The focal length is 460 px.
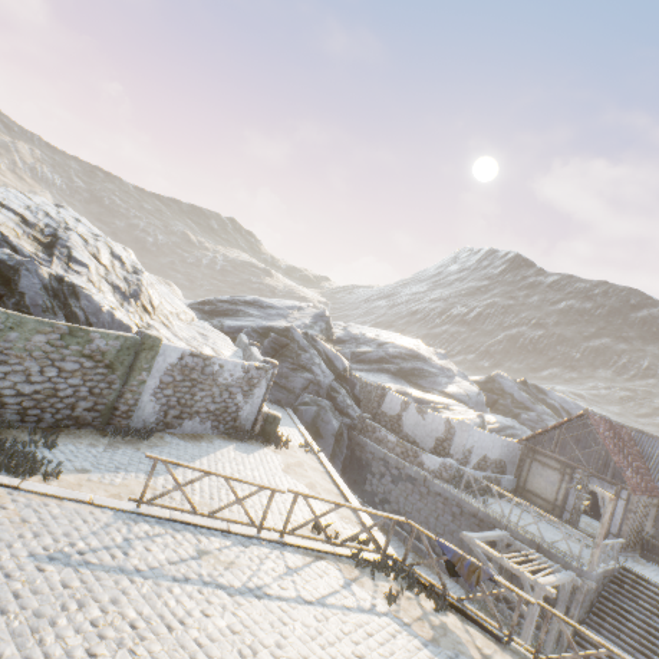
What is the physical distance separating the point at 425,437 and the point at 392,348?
1589 centimetres

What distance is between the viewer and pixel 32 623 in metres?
7.11

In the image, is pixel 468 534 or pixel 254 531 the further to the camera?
pixel 468 534

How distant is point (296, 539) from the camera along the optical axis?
40.3 feet

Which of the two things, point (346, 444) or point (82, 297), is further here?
point (346, 444)

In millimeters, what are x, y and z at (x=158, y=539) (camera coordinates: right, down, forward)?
(-3558, 4356, 10249)

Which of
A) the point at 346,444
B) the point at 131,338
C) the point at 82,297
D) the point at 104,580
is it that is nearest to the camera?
the point at 104,580

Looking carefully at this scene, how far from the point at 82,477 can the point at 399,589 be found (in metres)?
8.13

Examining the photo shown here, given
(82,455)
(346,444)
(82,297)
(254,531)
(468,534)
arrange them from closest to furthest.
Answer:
(254,531), (82,455), (82,297), (468,534), (346,444)

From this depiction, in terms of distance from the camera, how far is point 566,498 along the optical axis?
2480 cm

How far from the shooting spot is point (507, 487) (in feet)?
86.8

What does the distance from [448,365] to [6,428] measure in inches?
1453

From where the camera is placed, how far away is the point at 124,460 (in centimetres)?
1335

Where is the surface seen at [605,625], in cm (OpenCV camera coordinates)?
(1084, 1152, 1881)

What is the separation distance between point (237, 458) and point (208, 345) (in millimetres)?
9376

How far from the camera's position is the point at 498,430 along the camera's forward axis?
122 feet

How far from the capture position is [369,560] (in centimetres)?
1259

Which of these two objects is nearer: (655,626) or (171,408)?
(171,408)

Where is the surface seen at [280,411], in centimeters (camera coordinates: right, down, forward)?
(-273, 460, 2689)

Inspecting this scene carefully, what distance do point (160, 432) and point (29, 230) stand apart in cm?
1141

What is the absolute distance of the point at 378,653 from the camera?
9.14m

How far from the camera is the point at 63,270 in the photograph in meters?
19.1

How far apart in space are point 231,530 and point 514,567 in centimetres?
1097
